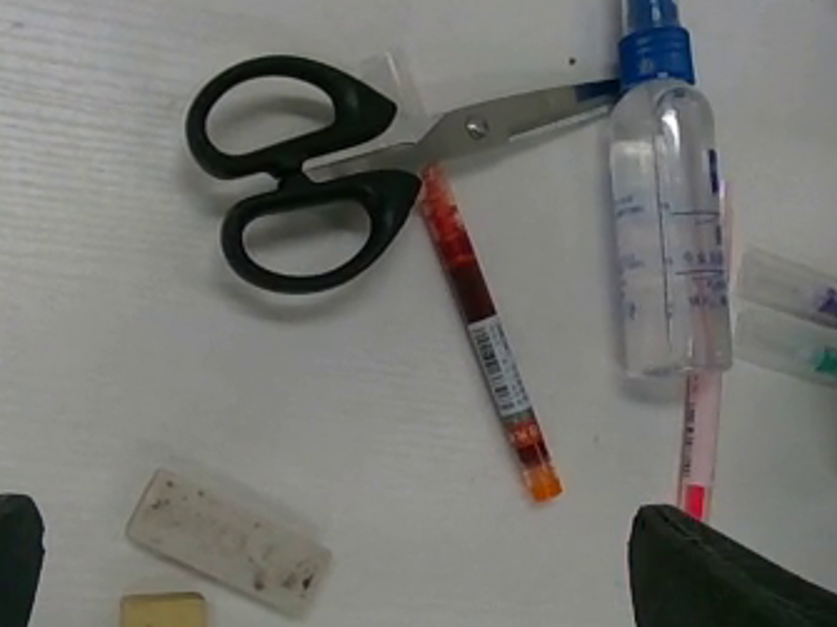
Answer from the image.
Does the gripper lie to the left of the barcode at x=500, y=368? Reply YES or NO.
YES.
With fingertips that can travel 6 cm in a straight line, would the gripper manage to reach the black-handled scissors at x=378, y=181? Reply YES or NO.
NO.
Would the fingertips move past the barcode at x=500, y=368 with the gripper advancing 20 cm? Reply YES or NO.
YES.
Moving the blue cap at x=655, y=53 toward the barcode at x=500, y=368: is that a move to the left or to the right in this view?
left
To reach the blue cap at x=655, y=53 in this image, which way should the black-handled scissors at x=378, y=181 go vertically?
up
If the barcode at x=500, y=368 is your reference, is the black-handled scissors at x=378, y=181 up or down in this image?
up
